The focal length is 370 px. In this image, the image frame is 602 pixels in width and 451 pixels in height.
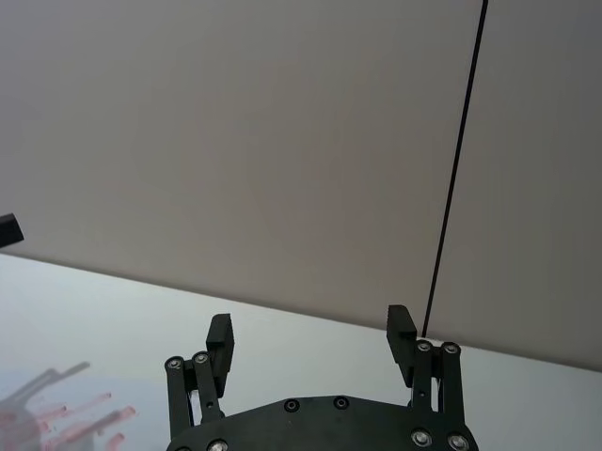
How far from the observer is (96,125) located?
50.1cm

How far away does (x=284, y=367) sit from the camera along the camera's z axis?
40.8 cm

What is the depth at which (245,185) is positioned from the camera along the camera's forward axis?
0.47 metres

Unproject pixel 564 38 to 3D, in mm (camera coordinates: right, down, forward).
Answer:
(246, -177, 345)

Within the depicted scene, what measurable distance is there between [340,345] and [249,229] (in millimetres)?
186

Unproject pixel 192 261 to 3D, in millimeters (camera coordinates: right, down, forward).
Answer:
(-158, 52, 529)

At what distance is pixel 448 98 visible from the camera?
1.266 feet

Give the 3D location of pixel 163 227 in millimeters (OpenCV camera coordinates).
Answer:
(-199, 3, 525)

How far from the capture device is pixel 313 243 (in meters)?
0.47

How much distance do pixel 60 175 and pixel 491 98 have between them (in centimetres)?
57.8

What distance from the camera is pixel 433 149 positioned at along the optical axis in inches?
15.95

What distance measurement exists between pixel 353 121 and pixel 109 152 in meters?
0.34

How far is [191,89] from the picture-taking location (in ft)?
1.48

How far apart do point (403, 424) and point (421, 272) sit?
1.211 ft

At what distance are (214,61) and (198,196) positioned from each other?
17.1 cm

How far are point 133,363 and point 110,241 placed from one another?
0.22m

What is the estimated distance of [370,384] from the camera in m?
0.39

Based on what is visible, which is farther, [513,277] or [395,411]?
[513,277]

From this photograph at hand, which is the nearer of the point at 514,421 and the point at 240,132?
the point at 514,421

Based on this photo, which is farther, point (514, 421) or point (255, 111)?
point (255, 111)

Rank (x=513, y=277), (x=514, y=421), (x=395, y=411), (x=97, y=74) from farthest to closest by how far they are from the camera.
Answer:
1. (x=97, y=74)
2. (x=513, y=277)
3. (x=514, y=421)
4. (x=395, y=411)

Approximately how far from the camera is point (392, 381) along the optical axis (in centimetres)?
39.6

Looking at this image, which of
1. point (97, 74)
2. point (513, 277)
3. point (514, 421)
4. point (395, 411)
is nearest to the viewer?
point (395, 411)
